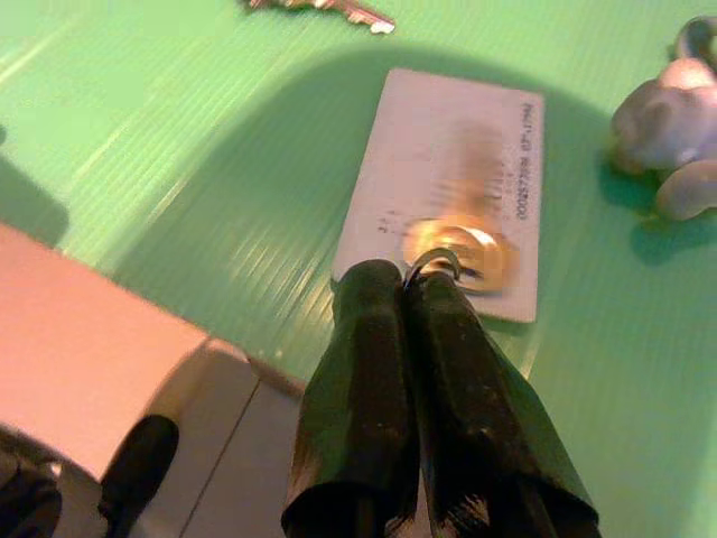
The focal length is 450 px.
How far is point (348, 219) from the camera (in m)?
0.116
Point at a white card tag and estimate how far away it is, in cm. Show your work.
Position in the image: (446, 135)
Opposite edges: (361, 169), (539, 210)
Apparent size = sqrt((539 - 361)**2 + (210 - 169)**2) = 183 px
Physical size ~ 4.8 cm
Depth = focal length * physical size / apparent size = 450 * 4.8 / 183 = 11.8 cm
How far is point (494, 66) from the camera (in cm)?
15.1
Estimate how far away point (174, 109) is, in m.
0.142
